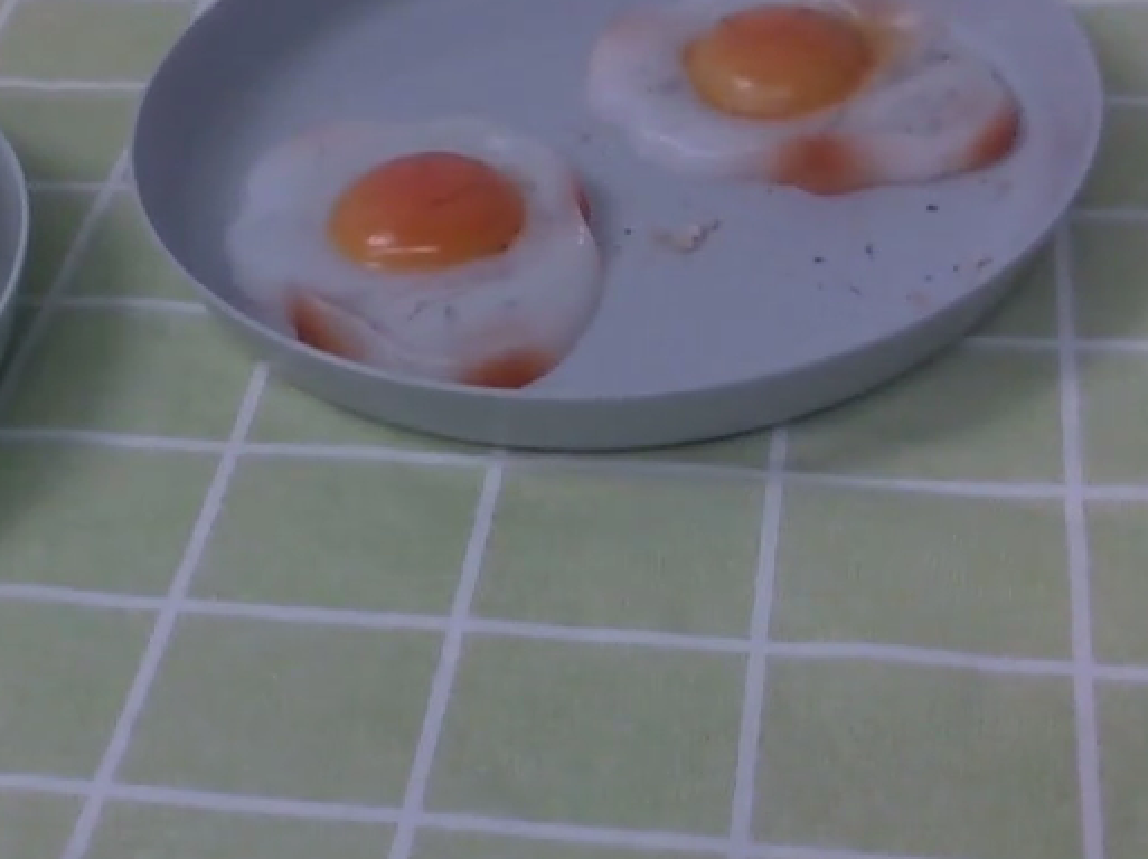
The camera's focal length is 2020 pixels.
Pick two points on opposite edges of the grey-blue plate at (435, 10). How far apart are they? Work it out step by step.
Actual span ≈ 18.3 cm
Edge pixels: (136, 176), (1095, 143)
Span in pixels = √((1095 - 136)² + (176 - 143)²) = 960 px
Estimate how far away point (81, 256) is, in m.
0.409
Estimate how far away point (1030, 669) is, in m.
0.306
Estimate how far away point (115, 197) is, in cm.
42.3
